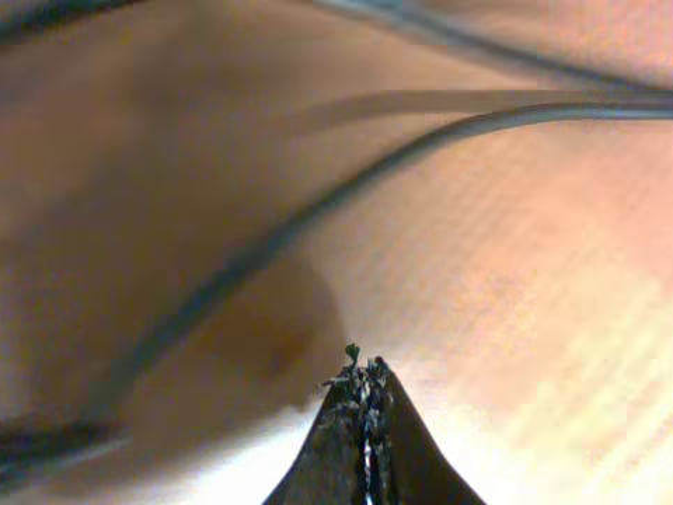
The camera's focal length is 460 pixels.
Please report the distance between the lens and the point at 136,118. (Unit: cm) Depth: 10.5 centimeters.
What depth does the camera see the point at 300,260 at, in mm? 114 millimeters from the camera.
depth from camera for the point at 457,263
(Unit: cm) 12.4 centimeters, roughly.
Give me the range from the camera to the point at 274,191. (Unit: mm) Maybe 113 millimeters.
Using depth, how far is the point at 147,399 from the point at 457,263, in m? The distance is about 0.085 meters.
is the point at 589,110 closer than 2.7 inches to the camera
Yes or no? no
